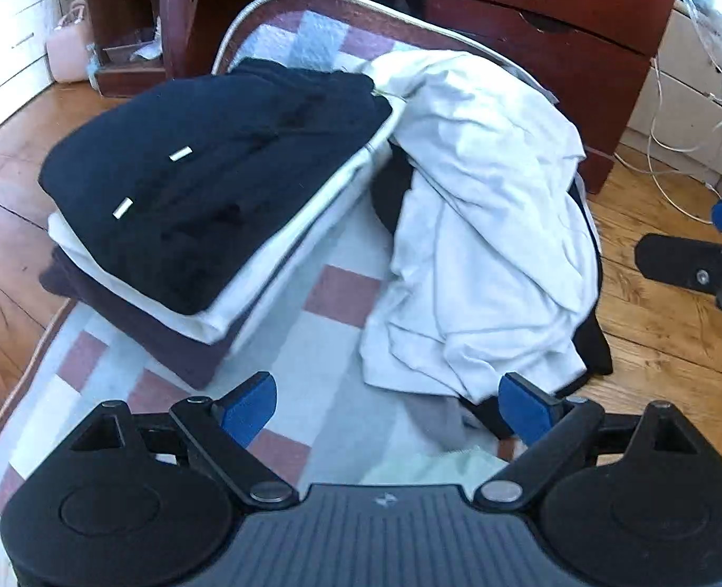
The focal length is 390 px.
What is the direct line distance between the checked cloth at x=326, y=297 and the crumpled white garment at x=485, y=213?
approx. 203 mm
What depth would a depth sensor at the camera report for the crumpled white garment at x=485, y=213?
approx. 395 mm
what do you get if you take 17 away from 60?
taking 17 away from 60 leaves 43.
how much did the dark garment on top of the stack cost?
i can't tell its price from a photo.
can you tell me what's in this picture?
a gripper is reaching over a checked cloth that has a stack of folded dark and white clothes and a crumpled white pile on it, with wooden furniture behind.
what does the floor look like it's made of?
wooden boards
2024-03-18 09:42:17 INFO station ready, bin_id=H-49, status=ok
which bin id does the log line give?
H-49
